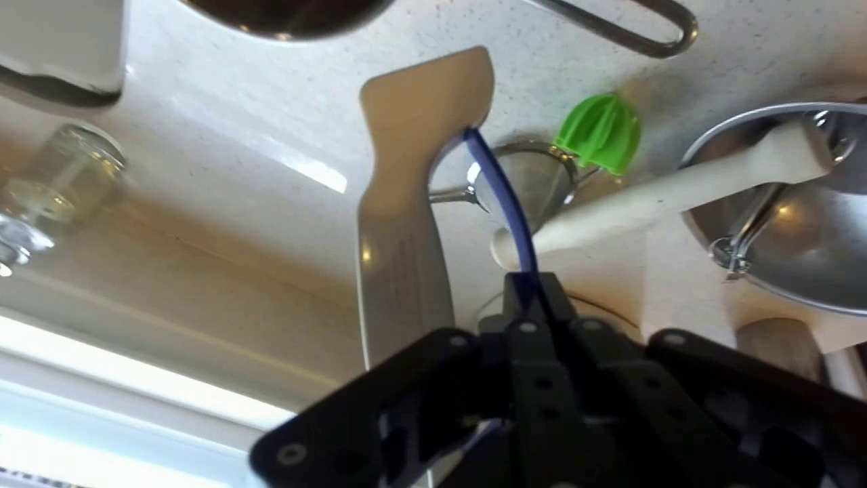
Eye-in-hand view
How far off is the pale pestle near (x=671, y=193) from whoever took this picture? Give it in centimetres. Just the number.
37.3
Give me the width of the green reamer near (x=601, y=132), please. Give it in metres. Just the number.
0.057
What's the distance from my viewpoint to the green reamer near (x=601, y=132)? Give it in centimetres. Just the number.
35.8
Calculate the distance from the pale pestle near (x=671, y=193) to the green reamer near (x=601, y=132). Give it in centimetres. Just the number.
7.3
